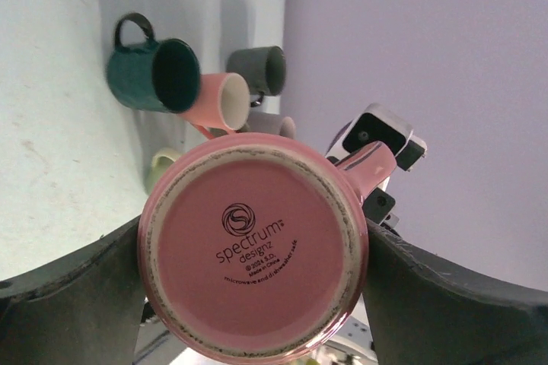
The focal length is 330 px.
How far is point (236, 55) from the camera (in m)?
0.614
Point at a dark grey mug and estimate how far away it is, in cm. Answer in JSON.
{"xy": [258, 64], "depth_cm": 57.9}
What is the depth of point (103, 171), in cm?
42.5
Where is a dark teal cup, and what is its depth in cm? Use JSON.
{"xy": [151, 74], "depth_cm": 36.1}
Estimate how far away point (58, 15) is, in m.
0.347
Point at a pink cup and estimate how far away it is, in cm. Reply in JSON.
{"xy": [253, 243], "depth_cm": 11.2}
